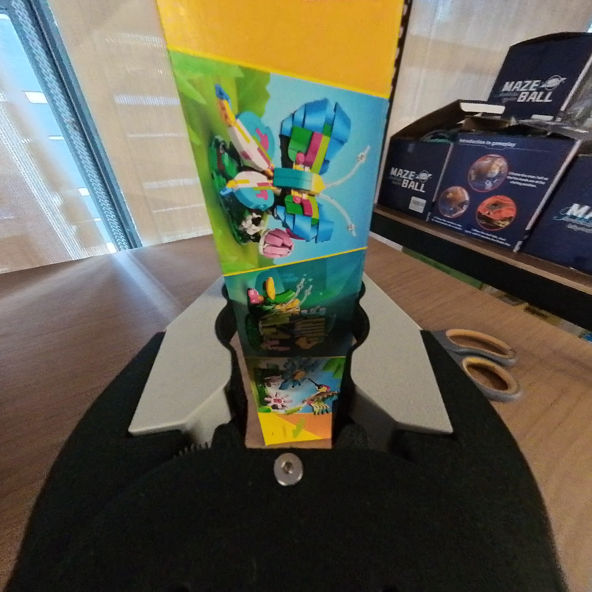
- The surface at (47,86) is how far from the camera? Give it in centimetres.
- approximately 33.1 centimetres
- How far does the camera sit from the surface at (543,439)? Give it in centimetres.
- approximately 20.1 centimetres
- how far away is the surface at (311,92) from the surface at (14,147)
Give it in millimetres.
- approximately 503 millimetres
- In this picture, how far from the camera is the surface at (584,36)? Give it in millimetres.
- approximately 485 millimetres
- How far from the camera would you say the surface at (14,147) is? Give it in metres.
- approximately 0.344 metres
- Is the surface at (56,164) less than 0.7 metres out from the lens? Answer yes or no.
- yes
